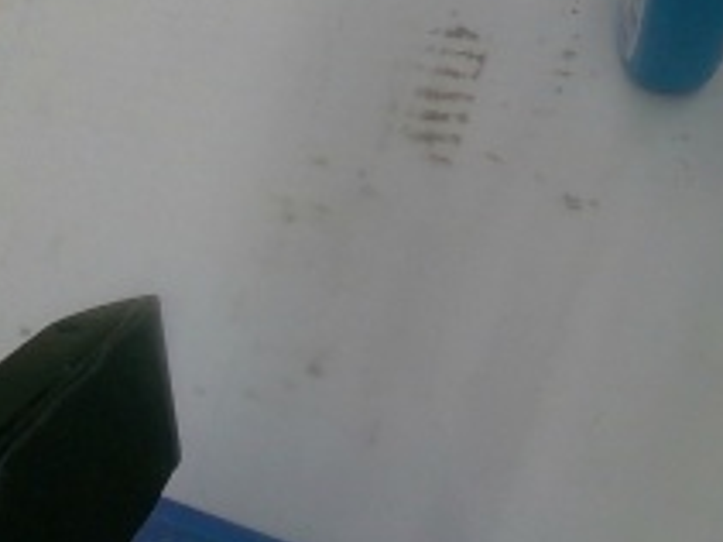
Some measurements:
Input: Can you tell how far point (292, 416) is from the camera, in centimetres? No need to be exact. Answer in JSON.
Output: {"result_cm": 35}
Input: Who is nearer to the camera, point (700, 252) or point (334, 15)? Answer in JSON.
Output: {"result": "point (700, 252)"}
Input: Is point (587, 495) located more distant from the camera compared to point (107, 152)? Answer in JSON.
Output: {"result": false}
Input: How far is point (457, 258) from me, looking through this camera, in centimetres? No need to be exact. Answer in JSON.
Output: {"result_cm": 35}
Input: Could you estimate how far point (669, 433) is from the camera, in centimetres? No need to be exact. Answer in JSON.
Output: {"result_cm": 31}
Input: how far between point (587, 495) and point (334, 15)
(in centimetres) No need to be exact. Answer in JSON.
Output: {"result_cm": 27}
